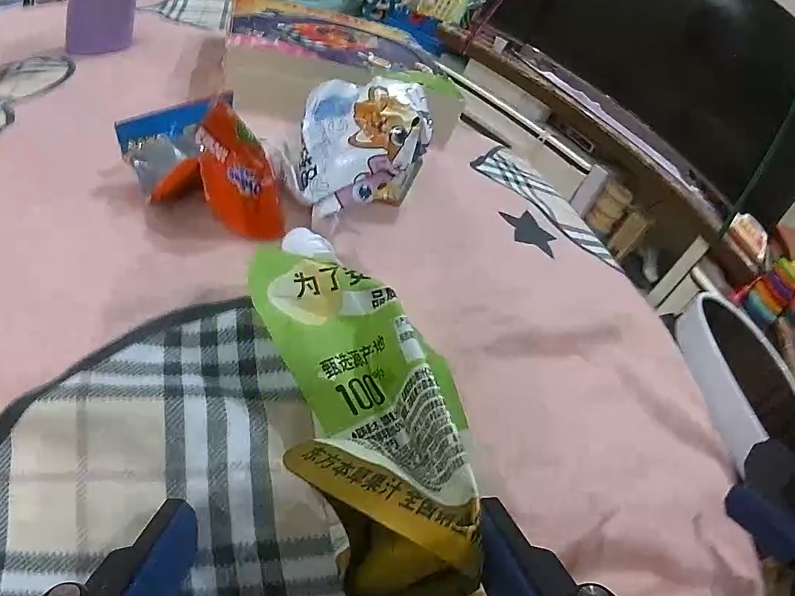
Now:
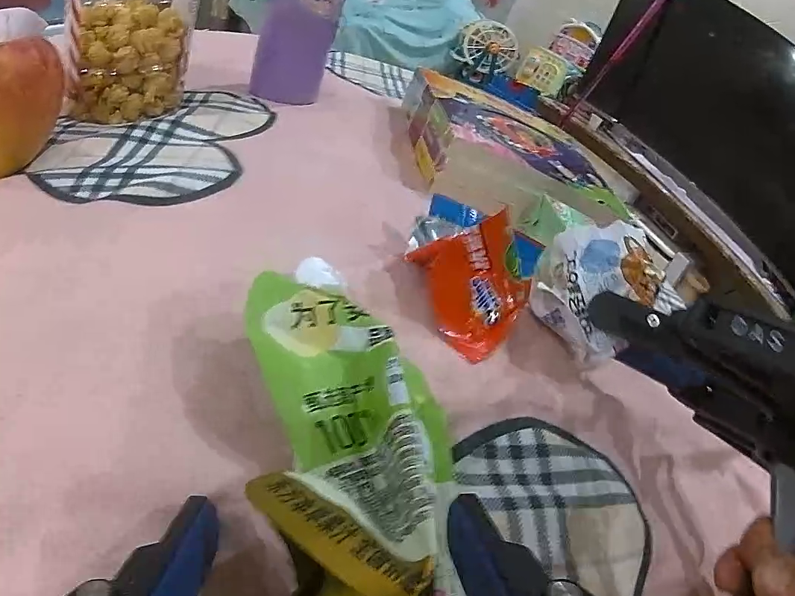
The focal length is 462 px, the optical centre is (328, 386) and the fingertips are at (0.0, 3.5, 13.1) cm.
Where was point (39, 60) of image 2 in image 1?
out of view
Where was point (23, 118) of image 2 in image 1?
out of view
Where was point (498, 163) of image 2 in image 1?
[281, 62]
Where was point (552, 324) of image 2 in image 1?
[283, 182]
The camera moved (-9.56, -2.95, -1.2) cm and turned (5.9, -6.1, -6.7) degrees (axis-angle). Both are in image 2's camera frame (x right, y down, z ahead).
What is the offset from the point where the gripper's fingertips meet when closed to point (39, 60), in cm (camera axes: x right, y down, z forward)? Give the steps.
Match in image 1: out of view, so can't triangulate
Depth ~ 15.5 cm
Right of the camera ~ -14.7 cm
Down from the camera ~ -16.5 cm
Offset = (right, down, depth) - fingertips = (-14.7, -16.5, 15.5) - (0.0, 3.5, 13.1) = (-14.7, -20.0, 2.4) cm
Between the fingers? no
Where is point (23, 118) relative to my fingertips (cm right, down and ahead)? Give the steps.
Match in image 1: out of view, so can't triangulate
Depth ~ 16.4 cm
Right of the camera ~ -15.3 cm
Down from the camera ~ -13.4 cm
Offset = (right, down, depth) - fingertips = (-15.3, -13.4, 16.4) - (0.0, 3.5, 13.1) = (-15.3, -16.9, 3.3) cm
Between the fingers? no
